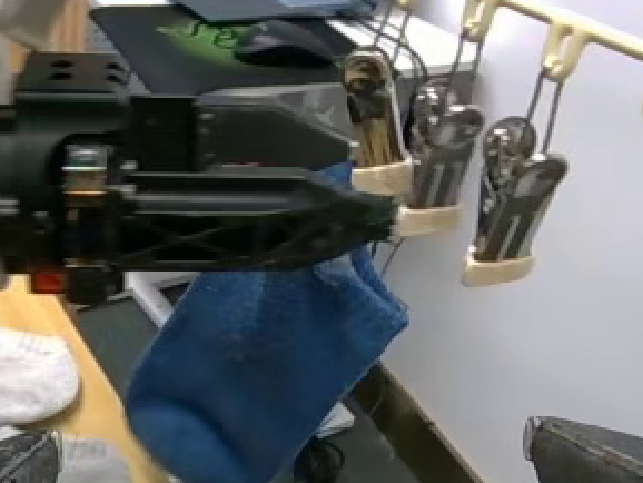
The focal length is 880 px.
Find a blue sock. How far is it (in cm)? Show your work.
Position in the image: (254, 357)
Opposite edges: (187, 294), (325, 410)
Size in the image = sqrt((325 - 187)^2 + (410 - 294)^2) = 180 px
Real size ≈ 6.7 cm
Depth = focal length * real size / size in the image = 880 * 6.7 / 180 = 32.8 cm
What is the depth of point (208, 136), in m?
0.26
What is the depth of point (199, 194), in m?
0.22
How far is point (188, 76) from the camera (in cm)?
89.0
